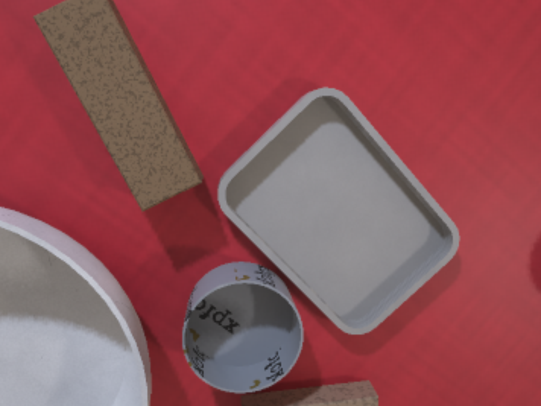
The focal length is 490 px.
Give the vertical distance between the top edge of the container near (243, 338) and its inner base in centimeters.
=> 2.1
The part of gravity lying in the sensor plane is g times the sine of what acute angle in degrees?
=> 11
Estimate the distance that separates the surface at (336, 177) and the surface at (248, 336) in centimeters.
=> 8.3
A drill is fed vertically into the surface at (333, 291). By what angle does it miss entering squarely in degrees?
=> 0
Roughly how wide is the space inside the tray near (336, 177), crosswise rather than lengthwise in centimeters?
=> 6.3
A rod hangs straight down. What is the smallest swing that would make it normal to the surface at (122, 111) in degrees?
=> 0
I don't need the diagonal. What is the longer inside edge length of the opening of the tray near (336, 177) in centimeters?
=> 9.1
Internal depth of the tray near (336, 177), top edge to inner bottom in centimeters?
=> 1.0
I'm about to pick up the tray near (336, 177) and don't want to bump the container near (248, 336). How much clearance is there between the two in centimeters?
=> 0.4
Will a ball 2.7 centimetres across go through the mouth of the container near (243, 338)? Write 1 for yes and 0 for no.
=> 1
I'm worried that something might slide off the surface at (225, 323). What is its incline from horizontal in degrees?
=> 0
